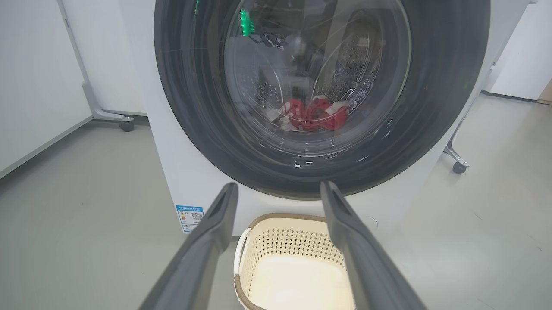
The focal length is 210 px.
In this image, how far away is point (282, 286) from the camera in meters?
0.475

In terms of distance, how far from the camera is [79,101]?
0.860m

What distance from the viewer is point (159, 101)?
1.117ft

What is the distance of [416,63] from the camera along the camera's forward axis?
307 mm

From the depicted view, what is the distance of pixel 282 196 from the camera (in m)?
0.410

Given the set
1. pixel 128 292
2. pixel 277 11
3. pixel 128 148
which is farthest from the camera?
pixel 128 148

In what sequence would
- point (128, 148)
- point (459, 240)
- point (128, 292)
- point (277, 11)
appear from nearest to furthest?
point (277, 11) → point (128, 292) → point (459, 240) → point (128, 148)

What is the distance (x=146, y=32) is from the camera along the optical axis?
11.37 inches

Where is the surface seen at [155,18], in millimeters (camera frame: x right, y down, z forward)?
(-154, -174, 258)

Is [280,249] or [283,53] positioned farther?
[280,249]

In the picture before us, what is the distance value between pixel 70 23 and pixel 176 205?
868mm

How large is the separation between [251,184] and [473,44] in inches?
15.30

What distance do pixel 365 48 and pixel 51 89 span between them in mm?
1045

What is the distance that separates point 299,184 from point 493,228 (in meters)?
0.782

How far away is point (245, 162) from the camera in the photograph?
1.234ft

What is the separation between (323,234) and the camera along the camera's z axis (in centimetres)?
49.1

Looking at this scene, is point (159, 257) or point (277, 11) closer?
point (277, 11)

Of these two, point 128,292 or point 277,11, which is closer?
point 277,11

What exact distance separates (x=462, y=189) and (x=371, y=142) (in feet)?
2.610

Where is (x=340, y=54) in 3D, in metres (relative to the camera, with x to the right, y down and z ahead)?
(0.112, -0.179, 0.371)

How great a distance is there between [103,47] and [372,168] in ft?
3.439

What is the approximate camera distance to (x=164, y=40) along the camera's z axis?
0.889 feet

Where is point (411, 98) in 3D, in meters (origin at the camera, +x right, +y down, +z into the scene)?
(0.212, -0.088, 0.327)
